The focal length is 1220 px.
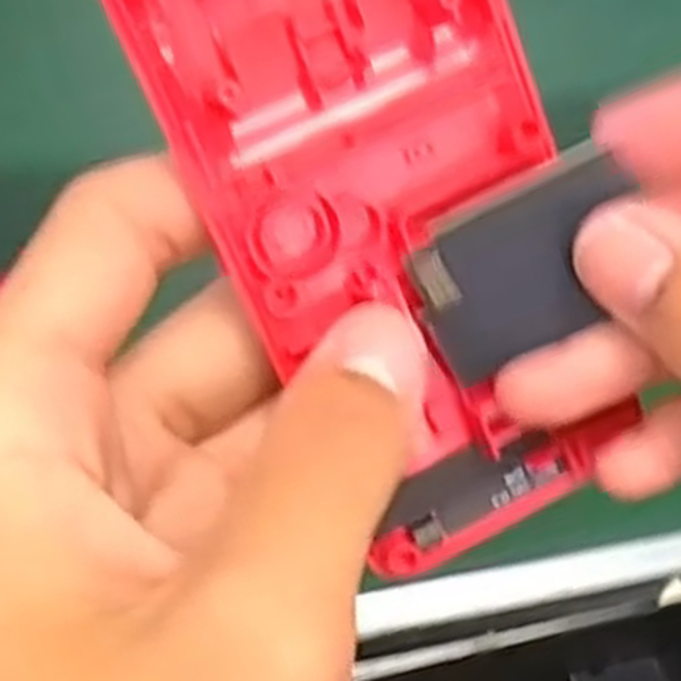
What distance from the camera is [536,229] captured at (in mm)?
208

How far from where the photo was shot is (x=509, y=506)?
0.231m

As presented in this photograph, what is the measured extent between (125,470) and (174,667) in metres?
0.051

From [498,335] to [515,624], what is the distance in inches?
9.38

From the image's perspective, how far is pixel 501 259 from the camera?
0.211 m

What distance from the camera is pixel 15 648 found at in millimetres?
171

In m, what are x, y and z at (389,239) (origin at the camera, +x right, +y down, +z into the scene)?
(0.008, -0.017, 0.212)

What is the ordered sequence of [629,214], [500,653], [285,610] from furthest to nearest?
[500,653] > [629,214] > [285,610]

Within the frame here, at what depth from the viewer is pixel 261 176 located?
205 millimetres

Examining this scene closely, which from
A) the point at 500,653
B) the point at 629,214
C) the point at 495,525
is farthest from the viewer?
the point at 500,653

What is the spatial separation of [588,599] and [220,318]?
256 mm

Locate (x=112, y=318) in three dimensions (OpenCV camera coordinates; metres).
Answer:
(-0.036, -0.003, 0.198)

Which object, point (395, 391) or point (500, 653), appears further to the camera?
point (500, 653)

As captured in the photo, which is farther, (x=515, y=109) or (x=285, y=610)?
(x=515, y=109)

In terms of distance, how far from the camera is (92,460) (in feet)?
0.602

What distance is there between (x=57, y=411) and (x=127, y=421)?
0.087ft

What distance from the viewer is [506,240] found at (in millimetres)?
210

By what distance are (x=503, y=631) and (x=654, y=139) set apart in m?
0.263

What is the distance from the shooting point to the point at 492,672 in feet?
1.351

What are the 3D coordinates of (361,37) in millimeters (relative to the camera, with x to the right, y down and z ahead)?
(4, -51, 211)

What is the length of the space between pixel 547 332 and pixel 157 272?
0.068 m

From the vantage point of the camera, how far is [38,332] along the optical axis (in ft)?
0.605

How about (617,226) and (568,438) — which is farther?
(568,438)
